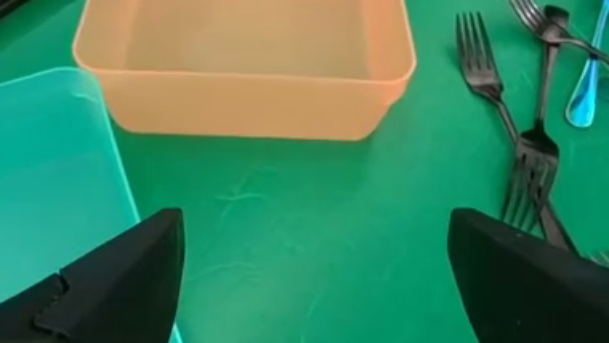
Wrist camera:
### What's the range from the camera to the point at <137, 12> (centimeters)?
about 36.9 centimeters

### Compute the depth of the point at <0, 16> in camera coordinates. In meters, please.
about 0.357 meters

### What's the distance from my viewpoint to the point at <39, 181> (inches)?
about 11.6 inches

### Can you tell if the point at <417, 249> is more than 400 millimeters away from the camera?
no

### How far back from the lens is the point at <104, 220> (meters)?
about 0.288 meters

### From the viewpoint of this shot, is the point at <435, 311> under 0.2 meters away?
no

